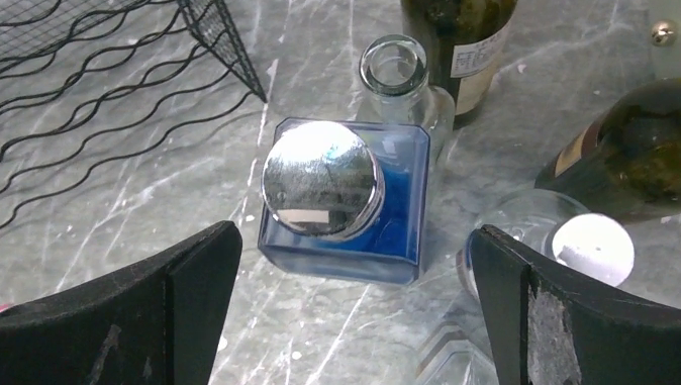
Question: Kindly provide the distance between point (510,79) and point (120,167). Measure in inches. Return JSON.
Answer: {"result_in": 16.9}

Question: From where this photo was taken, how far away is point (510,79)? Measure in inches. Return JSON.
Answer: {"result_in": 17.0}

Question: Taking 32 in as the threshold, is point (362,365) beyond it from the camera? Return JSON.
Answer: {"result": false}

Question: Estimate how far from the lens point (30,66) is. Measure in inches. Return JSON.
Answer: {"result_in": 21.5}

